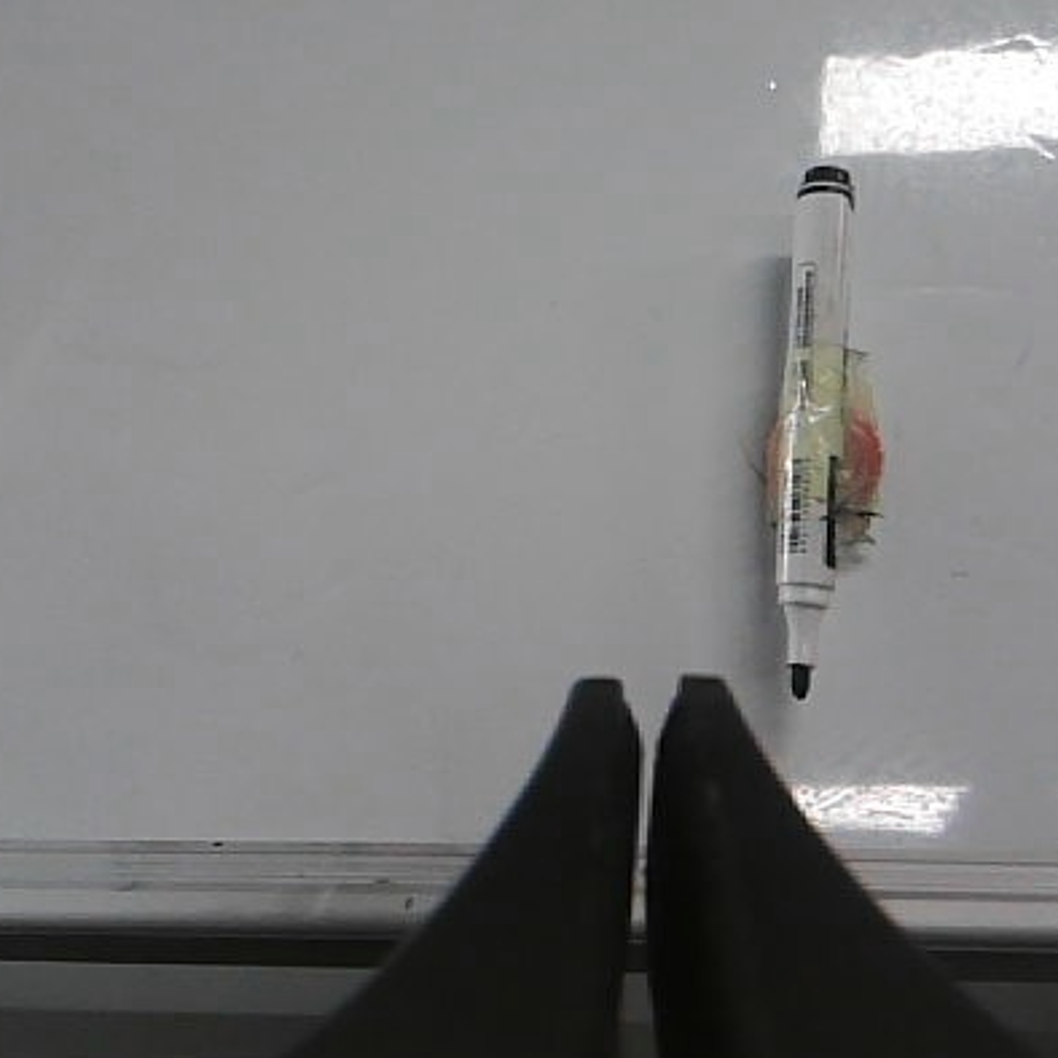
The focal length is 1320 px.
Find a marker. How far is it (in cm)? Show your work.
Pixel: (812, 398)
Edges: (801, 696), (818, 168)
Apparent span = √((818 - 801)² + (696 - 168)²) = 528 px
Real span ≈ 13.8 cm
Distance from the camera = focal length · real span / apparent span = 1320 · 13.8 / 528 = 34.5 cm
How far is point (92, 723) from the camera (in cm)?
32.8
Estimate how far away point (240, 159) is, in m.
0.389
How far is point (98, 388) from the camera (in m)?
0.362
